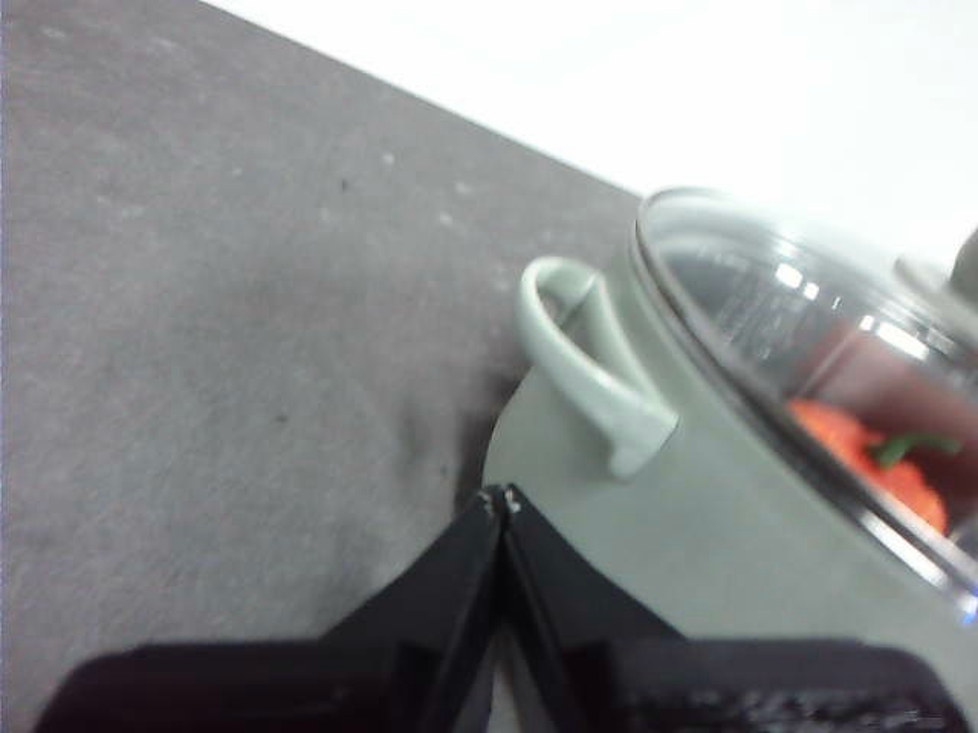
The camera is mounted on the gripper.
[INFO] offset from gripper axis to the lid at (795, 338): right: 140 mm; down: 31 mm
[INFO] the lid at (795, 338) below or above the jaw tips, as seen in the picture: above
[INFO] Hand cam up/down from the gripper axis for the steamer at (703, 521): down
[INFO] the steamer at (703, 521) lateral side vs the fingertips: right
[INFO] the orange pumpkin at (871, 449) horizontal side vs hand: right
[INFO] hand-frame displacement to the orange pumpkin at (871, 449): right: 155 mm; down: 63 mm; forward: 146 mm
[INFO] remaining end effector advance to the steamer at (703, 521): 35 mm
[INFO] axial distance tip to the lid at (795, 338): 201 mm
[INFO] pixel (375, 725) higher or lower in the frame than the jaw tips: lower
